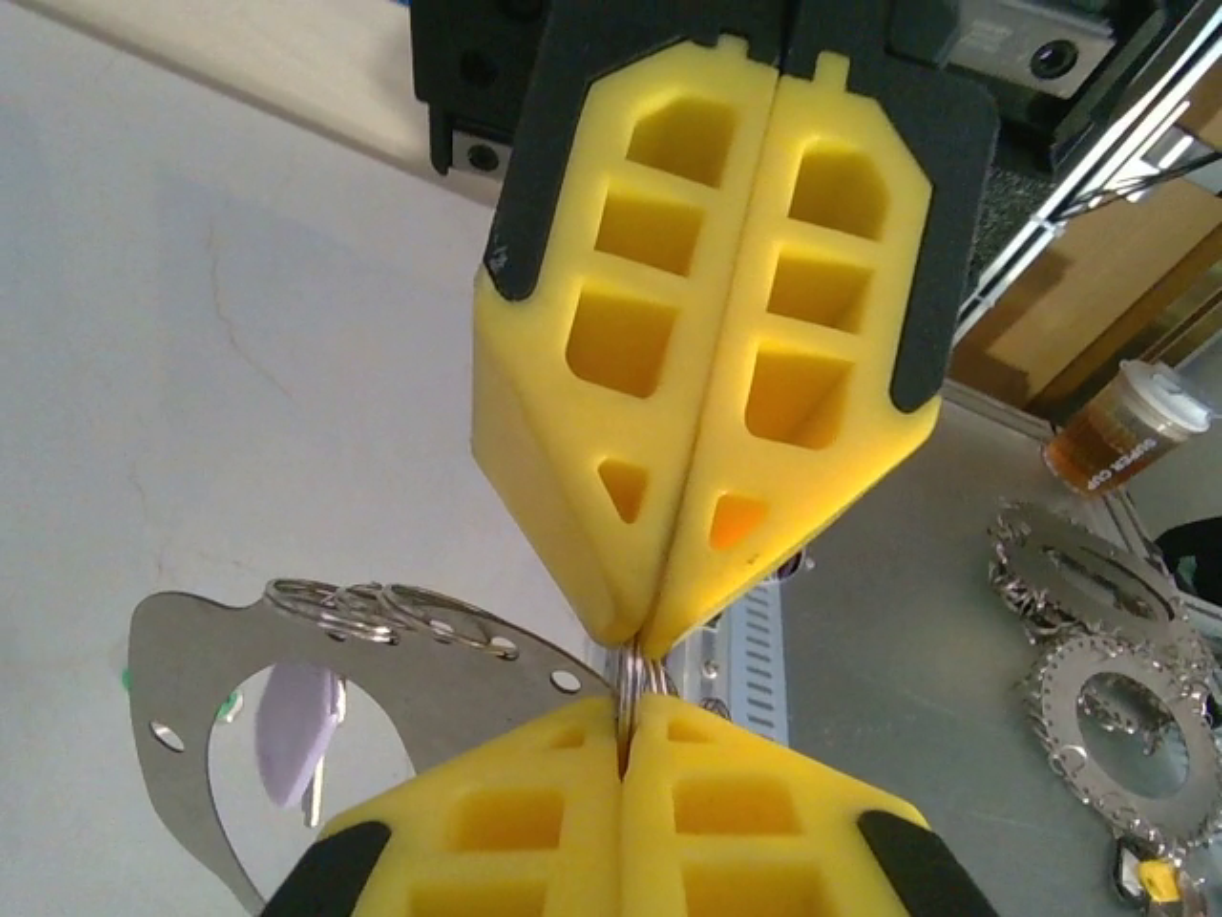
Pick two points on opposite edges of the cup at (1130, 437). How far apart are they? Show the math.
Real span ≈ 7.8 cm
Endpoints: (1093, 402), (1154, 460)
Span in the image = √((1154 - 1093)² + (460 - 402)²) = 84 px
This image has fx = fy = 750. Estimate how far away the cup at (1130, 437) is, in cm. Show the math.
Distance from the camera = focal length × real span / span in the image = 750 × 7.8 / 84 = 69.6 cm
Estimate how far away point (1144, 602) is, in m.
0.621
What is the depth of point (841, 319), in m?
0.083
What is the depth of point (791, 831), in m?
0.066
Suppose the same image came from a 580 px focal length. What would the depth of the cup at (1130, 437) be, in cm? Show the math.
Distance from the camera = focal length × real span / span in the image = 580 × 7.8 / 84 = 53.9 cm
